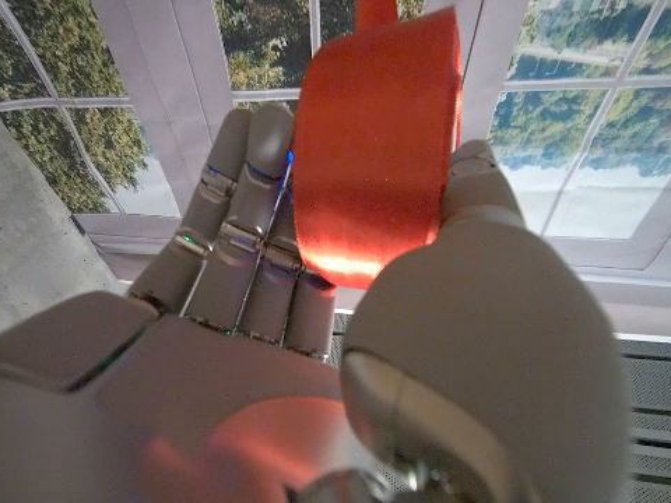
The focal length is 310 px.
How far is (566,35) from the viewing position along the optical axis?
36.2 centimetres

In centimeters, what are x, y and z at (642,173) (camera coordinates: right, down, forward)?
(39.1, -9.1, 45.1)

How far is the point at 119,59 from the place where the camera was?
0.39m

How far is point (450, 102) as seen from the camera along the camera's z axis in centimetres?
8.4

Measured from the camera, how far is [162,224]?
578 millimetres

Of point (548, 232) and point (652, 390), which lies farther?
point (652, 390)

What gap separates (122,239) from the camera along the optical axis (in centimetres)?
61.9

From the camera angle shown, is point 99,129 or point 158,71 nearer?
point 158,71

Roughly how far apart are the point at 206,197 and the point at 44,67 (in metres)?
0.52

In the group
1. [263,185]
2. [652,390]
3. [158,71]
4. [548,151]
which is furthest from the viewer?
[652,390]

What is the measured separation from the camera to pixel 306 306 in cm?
11.6

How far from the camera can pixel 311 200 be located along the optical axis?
0.318ft

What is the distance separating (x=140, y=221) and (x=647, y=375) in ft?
5.85

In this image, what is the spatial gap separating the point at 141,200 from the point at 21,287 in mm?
311

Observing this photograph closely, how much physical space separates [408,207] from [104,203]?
660 mm

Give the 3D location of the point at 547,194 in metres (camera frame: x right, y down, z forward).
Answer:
(0.294, -0.073, 0.477)

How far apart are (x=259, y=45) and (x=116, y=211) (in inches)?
16.31

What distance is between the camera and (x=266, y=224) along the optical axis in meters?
0.11

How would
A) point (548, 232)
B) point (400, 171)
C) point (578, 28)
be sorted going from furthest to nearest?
point (548, 232) → point (578, 28) → point (400, 171)

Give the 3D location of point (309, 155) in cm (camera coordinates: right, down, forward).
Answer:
(-0.8, -2.7, 9.4)

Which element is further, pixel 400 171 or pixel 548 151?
pixel 548 151

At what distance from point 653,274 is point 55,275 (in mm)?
1123

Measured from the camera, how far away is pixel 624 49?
0.37 m
